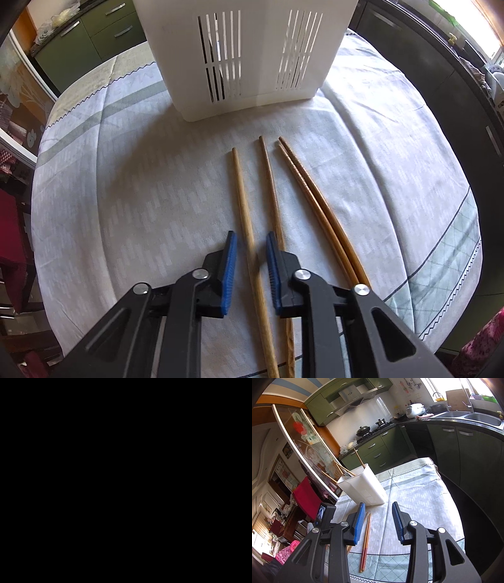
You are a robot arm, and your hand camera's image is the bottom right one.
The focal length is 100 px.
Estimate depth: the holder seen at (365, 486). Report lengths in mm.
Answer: about 321 millimetres
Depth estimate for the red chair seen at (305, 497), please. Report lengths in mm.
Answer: about 923 millimetres
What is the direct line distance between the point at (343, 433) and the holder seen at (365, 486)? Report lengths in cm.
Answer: about 211.3 centimetres
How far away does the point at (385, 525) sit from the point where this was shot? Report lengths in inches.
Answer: about 11.6 inches
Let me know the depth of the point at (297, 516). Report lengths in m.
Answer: about 1.230 metres
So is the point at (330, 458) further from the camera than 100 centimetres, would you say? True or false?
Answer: true
